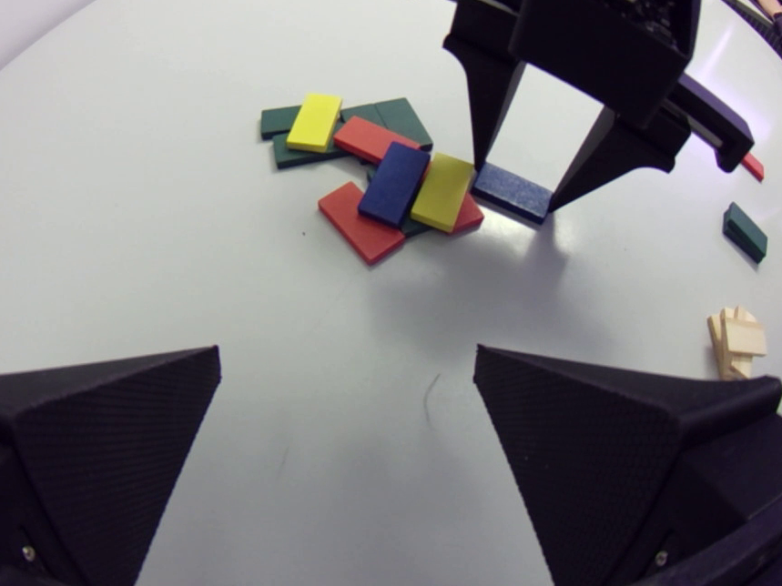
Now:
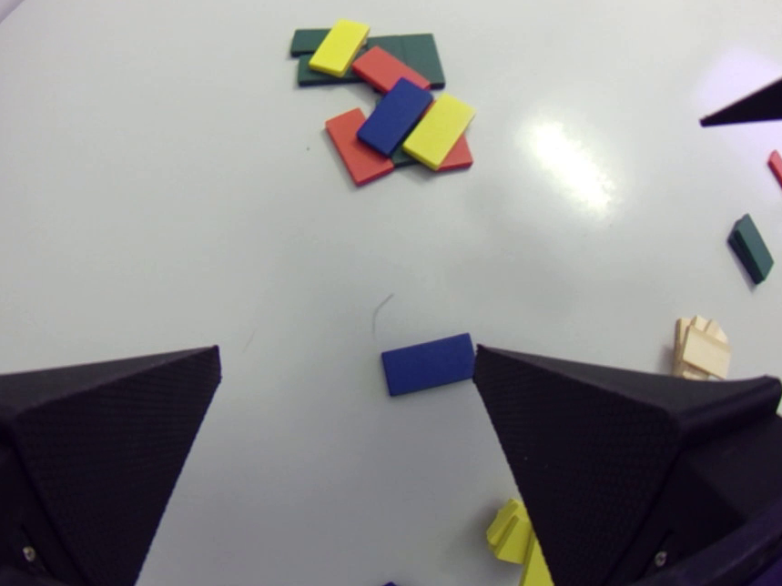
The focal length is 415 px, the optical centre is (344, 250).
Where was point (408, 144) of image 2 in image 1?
[416, 209]
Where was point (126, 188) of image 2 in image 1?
[94, 303]
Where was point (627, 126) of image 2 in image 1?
hidden
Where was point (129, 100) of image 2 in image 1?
[86, 203]
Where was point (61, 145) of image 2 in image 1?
[12, 259]
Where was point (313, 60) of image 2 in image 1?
[290, 138]
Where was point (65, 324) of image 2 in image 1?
hidden
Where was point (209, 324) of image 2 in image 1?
[228, 451]
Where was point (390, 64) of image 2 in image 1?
[374, 131]
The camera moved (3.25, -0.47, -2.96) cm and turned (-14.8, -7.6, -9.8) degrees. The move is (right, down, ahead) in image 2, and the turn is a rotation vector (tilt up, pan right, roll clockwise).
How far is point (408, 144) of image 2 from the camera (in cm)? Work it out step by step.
Match in image 1: (416, 209)
Lens distortion: small
Without the rotation = (416, 209) rotated by (14.8, 7.6, 9.8) degrees = (497, 112)
Parallax in x = 497 − 408 = 89 px
Pixels from centre = 497 − 344 = 153 px
Depth = (focal length × move right − pixels from centre × move ahead) / parallax = (415 × 3.25 − 153 × (-2.96)) / 89 = (1348.75 − (-452.88)) / 89 = 1801.63 / 89 = 20.2 cm
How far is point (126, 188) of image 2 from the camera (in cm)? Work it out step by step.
Match in image 1: (94, 303)
Lens distortion: too large to triangulate
Depth ≈ 22.8 cm
